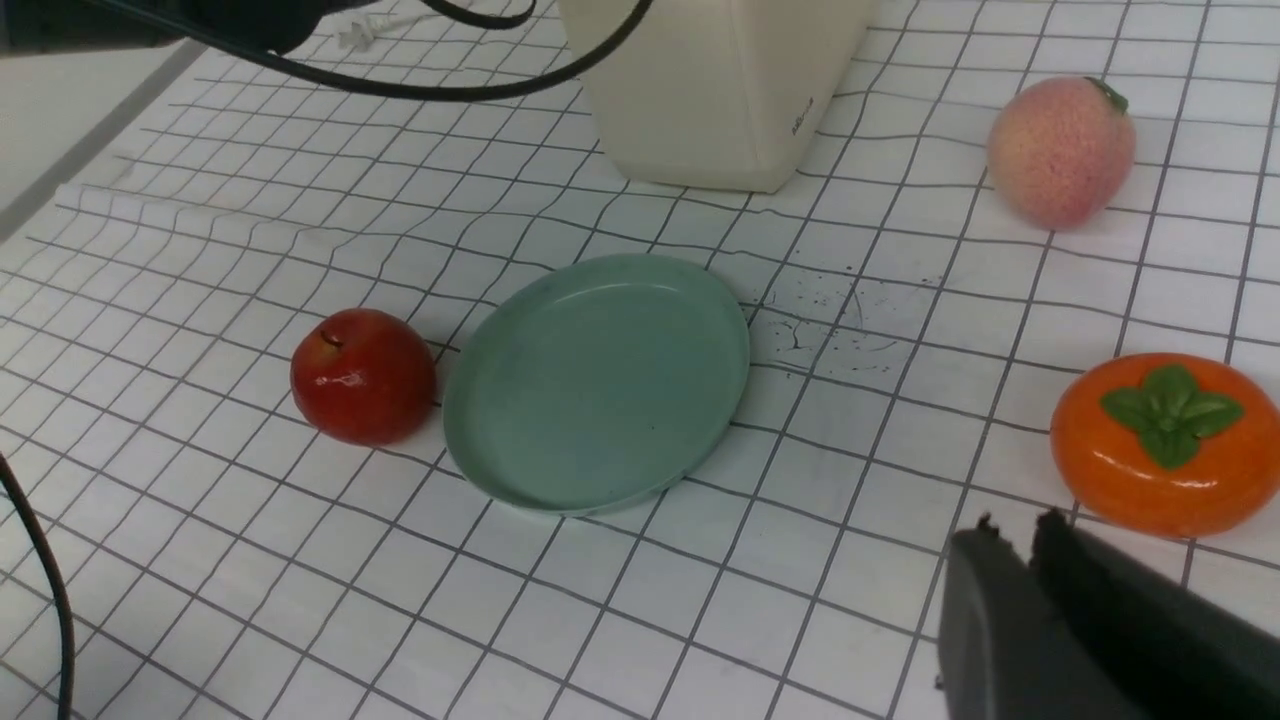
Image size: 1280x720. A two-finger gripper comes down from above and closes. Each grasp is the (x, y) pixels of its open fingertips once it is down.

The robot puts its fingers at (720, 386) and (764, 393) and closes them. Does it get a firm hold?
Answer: Yes

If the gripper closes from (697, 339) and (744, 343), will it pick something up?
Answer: No

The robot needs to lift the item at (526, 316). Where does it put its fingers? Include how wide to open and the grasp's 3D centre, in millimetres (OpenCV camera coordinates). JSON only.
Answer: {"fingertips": [[628, 305], [657, 240]], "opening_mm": 58, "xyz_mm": [-10, -68, 587]}

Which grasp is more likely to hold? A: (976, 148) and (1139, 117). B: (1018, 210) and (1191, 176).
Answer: A

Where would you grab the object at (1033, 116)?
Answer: [[985, 126], [1138, 164]]

